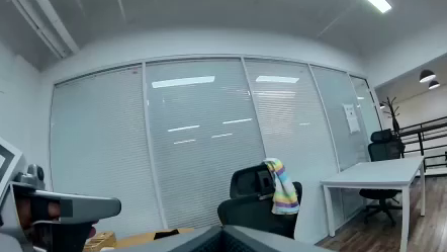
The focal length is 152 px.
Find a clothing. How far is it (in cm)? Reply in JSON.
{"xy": [283, 185], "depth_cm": 69.1}
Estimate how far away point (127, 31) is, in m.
1.305
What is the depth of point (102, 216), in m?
0.149
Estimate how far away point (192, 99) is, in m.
1.398
